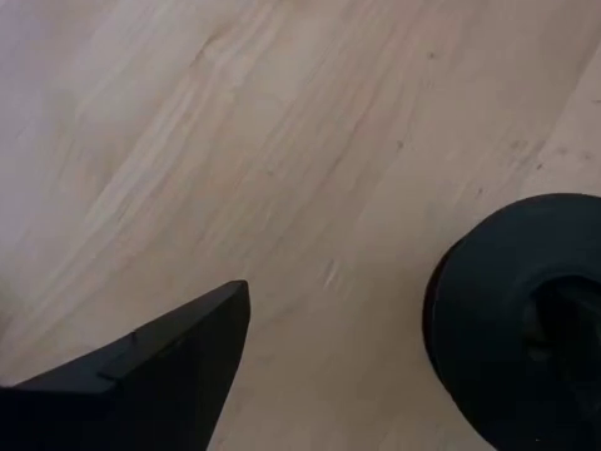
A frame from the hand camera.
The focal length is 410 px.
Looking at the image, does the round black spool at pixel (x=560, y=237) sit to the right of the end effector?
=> Yes.
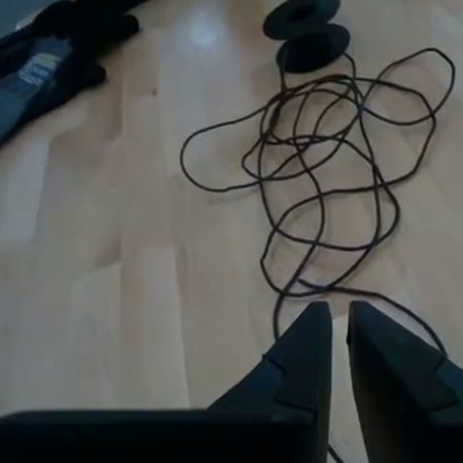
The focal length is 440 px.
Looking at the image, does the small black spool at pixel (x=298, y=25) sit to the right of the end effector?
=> No.
